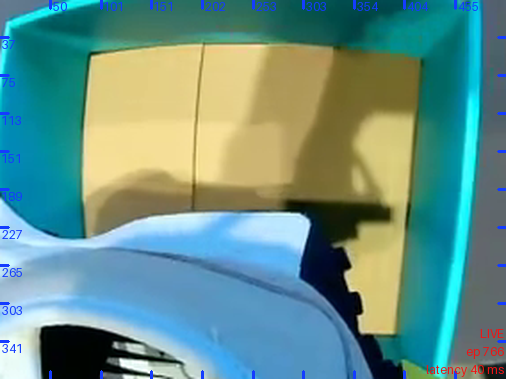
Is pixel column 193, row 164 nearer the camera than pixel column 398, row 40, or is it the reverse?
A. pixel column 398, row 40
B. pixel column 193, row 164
A
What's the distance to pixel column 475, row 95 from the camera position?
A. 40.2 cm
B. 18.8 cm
B
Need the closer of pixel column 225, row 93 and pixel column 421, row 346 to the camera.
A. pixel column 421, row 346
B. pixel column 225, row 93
A
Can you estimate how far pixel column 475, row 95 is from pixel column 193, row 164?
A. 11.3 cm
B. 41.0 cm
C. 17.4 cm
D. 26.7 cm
D
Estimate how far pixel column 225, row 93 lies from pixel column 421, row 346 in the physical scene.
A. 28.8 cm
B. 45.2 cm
A
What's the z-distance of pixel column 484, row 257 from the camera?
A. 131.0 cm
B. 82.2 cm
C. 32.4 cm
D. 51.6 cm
C
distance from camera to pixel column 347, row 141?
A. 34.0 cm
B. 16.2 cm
A
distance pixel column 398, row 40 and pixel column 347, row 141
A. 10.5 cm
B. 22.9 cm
A
